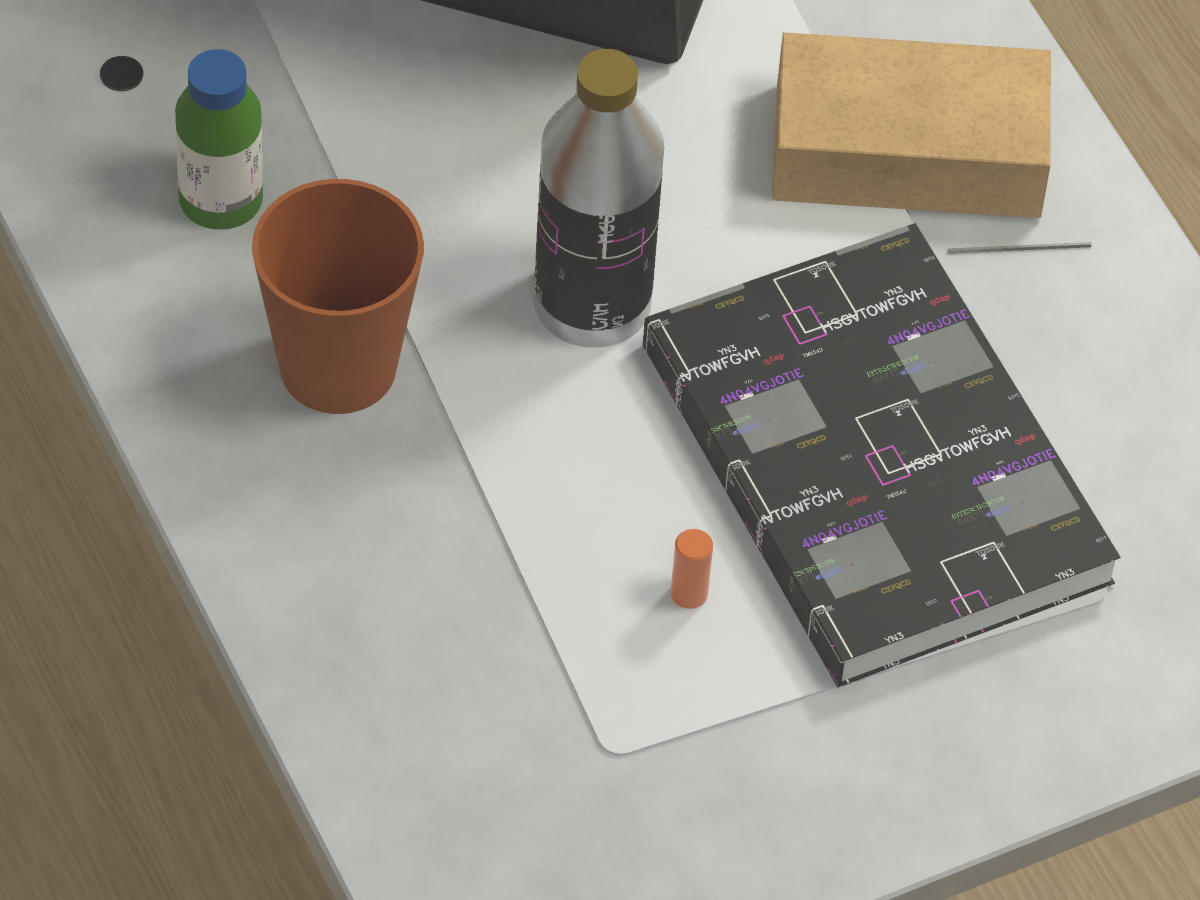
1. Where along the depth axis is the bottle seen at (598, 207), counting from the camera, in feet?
roughly 8.6 feet
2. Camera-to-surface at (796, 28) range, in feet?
roughly 9.4 feet
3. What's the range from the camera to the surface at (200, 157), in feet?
roughly 8.9 feet
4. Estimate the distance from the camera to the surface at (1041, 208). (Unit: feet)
roughly 9.1 feet
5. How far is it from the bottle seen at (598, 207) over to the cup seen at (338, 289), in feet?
roughly 0.5 feet
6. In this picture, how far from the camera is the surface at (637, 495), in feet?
roughly 8.8 feet
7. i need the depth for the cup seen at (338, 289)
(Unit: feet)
roughly 8.9 feet
